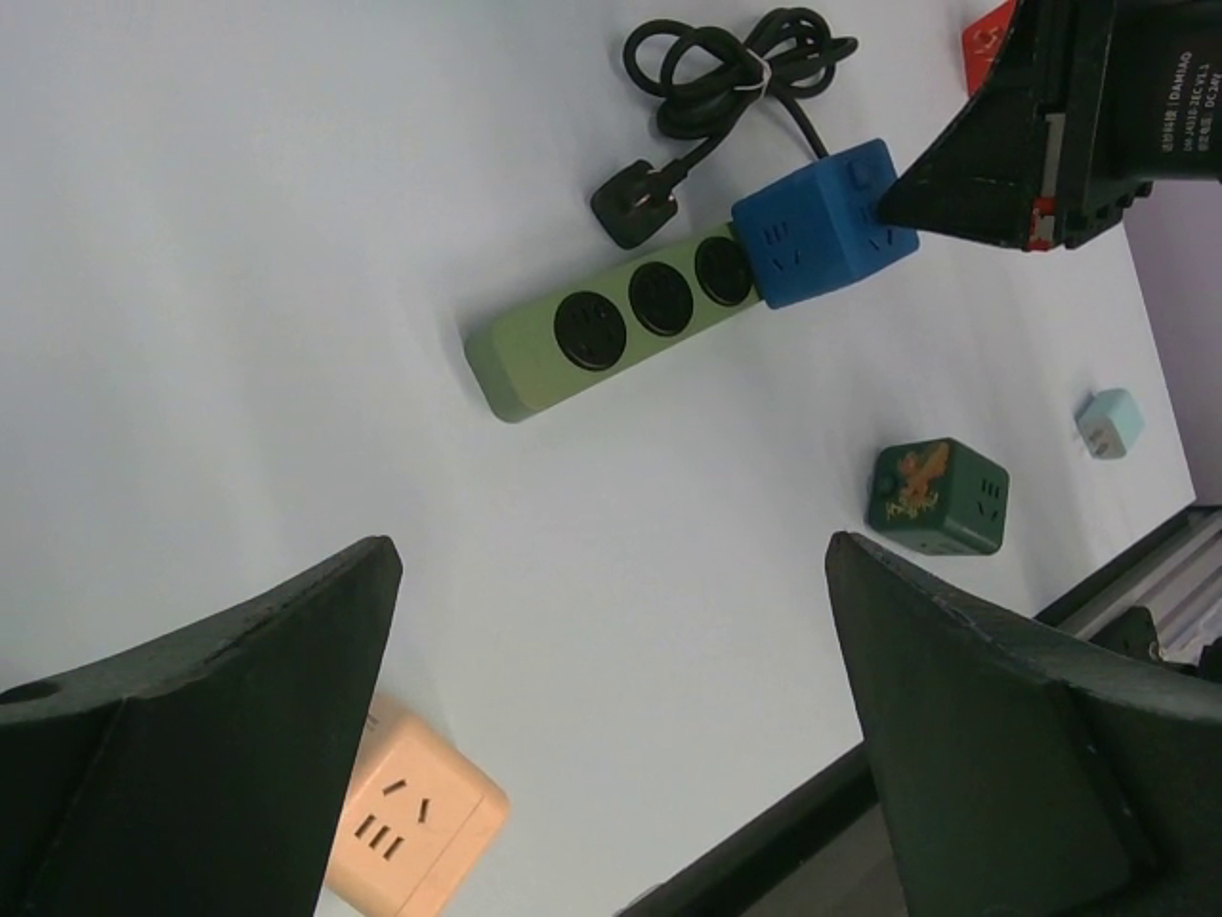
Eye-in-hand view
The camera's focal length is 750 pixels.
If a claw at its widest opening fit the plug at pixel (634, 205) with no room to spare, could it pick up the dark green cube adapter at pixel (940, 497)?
no
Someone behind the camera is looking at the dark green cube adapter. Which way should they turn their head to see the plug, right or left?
left
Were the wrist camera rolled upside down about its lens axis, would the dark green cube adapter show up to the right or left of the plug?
left
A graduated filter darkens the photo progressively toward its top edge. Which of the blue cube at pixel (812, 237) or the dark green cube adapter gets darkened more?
the blue cube
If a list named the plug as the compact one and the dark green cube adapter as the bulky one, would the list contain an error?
no
